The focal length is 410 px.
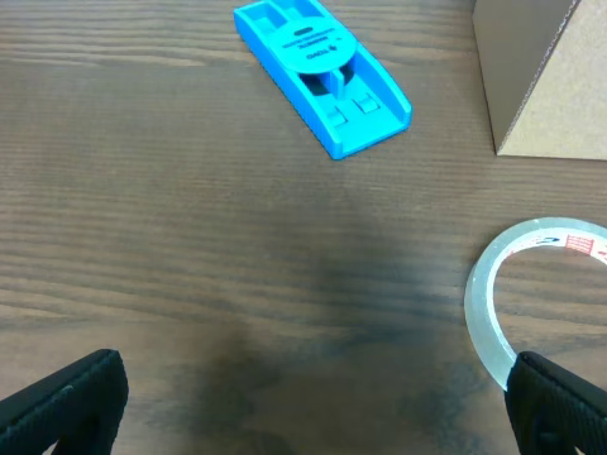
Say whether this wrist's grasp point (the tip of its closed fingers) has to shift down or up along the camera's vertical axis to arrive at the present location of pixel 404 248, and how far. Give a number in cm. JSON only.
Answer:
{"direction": "up", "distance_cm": 2.3}

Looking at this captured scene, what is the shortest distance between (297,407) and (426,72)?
0.715 ft

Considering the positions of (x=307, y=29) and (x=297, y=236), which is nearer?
(x=297, y=236)

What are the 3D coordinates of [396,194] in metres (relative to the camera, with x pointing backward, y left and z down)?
(-0.220, -0.050, -0.018)

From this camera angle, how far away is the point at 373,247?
0.671 feet

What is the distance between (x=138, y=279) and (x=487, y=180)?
189 millimetres

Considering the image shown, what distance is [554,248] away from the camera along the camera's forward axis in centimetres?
19.8

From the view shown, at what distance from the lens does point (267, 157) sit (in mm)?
238

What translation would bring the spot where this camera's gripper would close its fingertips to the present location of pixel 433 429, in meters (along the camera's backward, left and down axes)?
(-0.066, -0.051, 0.047)

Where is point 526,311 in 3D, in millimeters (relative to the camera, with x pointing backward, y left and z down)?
(-183, -101, 38)

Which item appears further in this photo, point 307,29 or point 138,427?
point 307,29

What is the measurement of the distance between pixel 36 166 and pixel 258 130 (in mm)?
133

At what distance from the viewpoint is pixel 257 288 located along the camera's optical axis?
0.645 ft

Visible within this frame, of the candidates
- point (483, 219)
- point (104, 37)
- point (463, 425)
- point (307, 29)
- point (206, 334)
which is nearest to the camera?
point (463, 425)

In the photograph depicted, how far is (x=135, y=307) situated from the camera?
0.195 m

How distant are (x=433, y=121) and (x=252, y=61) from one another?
0.129m

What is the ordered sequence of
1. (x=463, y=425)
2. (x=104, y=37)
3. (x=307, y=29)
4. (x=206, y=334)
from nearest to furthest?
(x=463, y=425), (x=206, y=334), (x=307, y=29), (x=104, y=37)

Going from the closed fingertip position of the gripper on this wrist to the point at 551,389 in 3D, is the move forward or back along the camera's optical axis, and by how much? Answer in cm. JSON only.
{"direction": "back", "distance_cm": 1.7}

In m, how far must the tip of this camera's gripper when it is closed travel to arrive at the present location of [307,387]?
0.084

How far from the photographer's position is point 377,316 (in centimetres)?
18.6

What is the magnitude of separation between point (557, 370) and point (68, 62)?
0.338 m

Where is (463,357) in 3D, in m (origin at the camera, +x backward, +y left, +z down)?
(-0.175, -0.069, 0.056)

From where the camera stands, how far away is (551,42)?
0.167m

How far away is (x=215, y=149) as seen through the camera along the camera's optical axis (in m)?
0.243

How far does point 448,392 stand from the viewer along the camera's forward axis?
16.8 cm

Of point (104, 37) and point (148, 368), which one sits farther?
point (104, 37)

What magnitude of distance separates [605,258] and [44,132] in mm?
321
